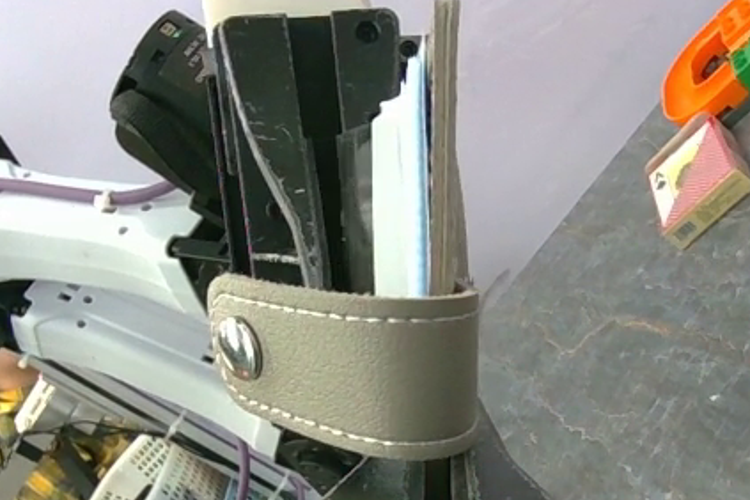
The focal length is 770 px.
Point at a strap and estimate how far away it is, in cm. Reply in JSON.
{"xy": [351, 366], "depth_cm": 9.9}
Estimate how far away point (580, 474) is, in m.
0.475
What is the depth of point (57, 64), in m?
0.721
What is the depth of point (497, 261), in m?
0.842
